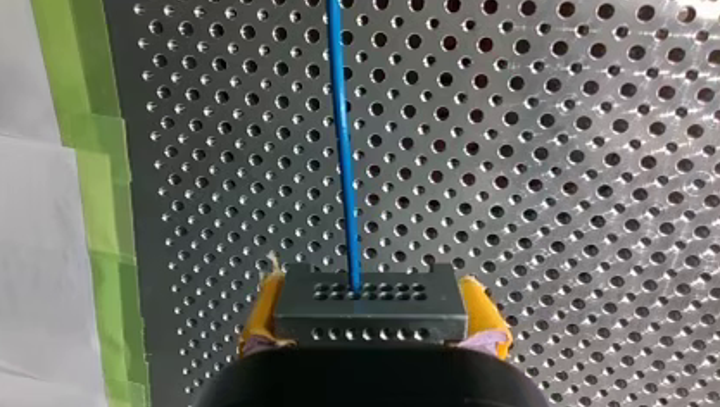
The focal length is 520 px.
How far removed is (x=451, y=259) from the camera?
1.148ft

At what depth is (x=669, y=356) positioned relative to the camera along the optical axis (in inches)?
13.69

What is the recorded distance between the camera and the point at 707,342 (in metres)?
0.34

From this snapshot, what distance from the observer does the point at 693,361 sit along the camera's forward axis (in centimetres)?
34.6

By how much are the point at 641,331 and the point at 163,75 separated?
0.36 m

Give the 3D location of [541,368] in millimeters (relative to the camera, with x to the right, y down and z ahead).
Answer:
(130, 118, 369)

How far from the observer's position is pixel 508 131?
12.27 inches

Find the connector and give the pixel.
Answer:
[370, 318]

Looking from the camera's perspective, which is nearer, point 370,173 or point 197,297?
point 370,173

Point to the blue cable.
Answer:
(344, 152)

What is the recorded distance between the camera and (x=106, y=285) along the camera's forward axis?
41.6 centimetres

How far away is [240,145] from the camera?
1.139 ft

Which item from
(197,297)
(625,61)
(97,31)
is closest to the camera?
(625,61)

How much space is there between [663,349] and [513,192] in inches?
5.97

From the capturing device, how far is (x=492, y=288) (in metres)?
0.35

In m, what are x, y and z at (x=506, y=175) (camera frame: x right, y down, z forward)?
(0.091, -0.018, 0.322)

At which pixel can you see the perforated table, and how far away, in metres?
(556,169), 0.318 metres

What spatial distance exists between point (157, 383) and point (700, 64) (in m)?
0.46

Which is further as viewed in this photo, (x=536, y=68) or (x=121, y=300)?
(x=121, y=300)

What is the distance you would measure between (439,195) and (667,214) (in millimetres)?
136
